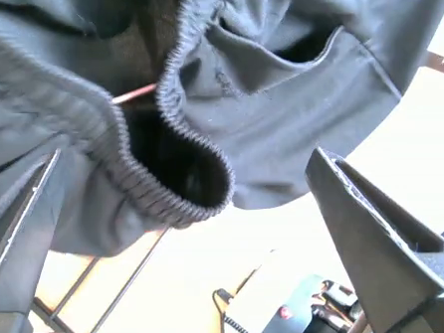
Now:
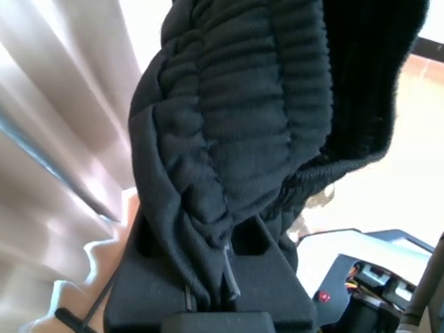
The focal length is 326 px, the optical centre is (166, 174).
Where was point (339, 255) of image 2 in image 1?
[311, 275]
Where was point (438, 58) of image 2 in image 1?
[441, 69]
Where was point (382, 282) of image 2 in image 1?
[349, 302]
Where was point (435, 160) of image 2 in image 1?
[424, 178]
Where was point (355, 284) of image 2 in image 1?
[323, 301]
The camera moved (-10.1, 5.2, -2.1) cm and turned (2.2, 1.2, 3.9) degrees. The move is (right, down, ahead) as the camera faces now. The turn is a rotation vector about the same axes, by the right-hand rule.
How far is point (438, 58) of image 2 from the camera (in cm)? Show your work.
Match in image 1: (441, 69)
Lens distortion: too large to triangulate
Depth ≈ 143.1 cm
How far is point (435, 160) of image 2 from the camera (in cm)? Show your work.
Match in image 1: (424, 178)
Lens distortion: small
Corrected for the turn = (424, 178) rotated by (-2.2, -1.2, -3.9) degrees = (413, 173)
Disparity in x = 413 − 435 = -22 px
Pixels from centre = 413 − 166 = 247 px
Depth = (focal length × move right − pixels from centre × move ahead) / disparity = (326 × (-10.1) − 247 × (-2.1)) / (-22) = (-3292.6 − (-518.7)) / (-22) = -2773.9 / (-22) = 126.1 cm
